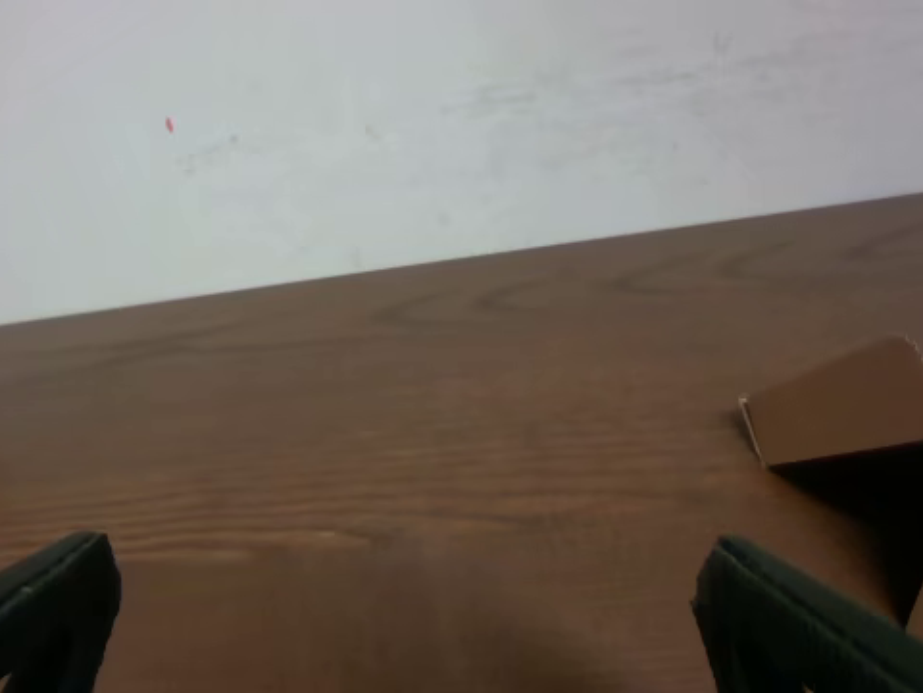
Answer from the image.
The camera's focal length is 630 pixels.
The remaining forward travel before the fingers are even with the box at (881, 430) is 13.2 cm.
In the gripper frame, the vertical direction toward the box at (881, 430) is down.
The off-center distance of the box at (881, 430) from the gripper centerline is 18.8 cm right.
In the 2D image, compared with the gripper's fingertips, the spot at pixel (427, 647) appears lower.
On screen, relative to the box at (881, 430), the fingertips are lower.
